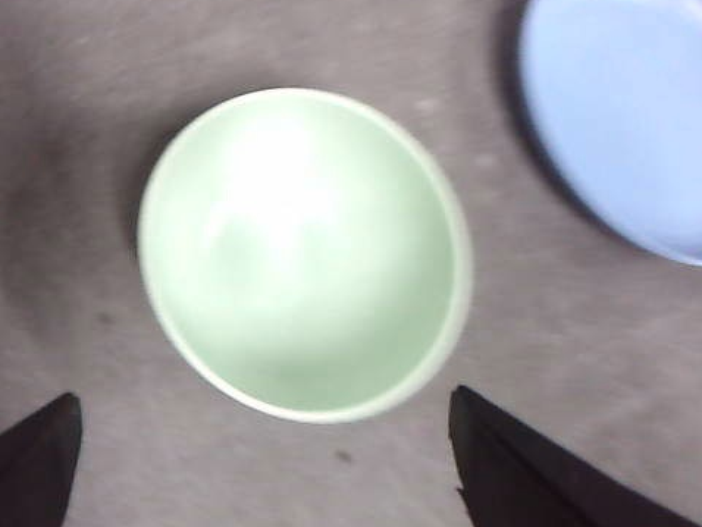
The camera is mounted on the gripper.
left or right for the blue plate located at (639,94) right
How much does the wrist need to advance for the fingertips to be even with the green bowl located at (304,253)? 189 mm
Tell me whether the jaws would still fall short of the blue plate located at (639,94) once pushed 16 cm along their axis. yes
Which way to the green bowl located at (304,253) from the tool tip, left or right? right
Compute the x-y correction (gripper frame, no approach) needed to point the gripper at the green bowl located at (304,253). right: 16 mm, down: 41 mm
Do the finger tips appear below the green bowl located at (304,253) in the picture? yes
